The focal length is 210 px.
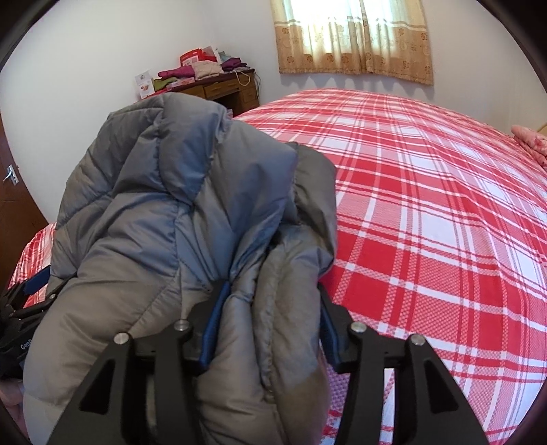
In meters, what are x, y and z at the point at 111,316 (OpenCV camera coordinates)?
(-0.092, 0.049, 0.092)

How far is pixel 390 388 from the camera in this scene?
87mm

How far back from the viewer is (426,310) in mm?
116

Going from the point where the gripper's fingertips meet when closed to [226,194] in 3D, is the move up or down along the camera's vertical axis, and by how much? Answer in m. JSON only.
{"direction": "up", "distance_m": 0.060}

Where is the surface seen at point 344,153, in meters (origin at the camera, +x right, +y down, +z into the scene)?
(0.123, -0.125, 0.299)

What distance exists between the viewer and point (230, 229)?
12.5 centimetres

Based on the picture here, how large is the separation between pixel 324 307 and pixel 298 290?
16 mm

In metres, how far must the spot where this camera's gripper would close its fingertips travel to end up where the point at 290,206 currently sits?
0.06

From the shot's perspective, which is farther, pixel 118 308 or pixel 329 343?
pixel 118 308

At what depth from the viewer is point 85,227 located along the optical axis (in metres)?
0.15

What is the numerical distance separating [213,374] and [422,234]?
0.676 feet

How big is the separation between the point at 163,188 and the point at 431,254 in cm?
22.9

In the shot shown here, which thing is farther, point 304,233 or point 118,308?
point 304,233

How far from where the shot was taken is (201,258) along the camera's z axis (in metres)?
0.12

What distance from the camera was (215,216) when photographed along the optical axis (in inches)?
4.86

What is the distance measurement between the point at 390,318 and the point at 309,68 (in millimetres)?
2136

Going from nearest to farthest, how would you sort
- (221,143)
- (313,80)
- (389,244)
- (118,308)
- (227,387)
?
(227,387) < (118,308) < (221,143) < (389,244) < (313,80)

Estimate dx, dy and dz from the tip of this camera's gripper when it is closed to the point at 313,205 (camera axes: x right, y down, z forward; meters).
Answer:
(0.033, -0.056, 0.019)

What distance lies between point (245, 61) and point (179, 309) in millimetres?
2497

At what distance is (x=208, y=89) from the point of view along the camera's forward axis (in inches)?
54.79

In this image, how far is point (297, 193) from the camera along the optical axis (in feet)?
0.49

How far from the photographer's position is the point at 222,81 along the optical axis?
58.05 inches

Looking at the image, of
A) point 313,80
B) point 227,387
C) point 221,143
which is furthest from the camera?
point 313,80

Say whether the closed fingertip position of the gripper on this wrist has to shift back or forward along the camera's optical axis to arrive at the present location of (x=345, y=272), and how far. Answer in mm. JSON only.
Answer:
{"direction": "forward", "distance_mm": 29}

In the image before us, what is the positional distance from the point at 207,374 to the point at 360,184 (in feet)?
0.81

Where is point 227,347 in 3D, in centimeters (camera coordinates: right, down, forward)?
(-1.6, 4.7, 7.7)

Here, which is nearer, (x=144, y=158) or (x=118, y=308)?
(x=118, y=308)
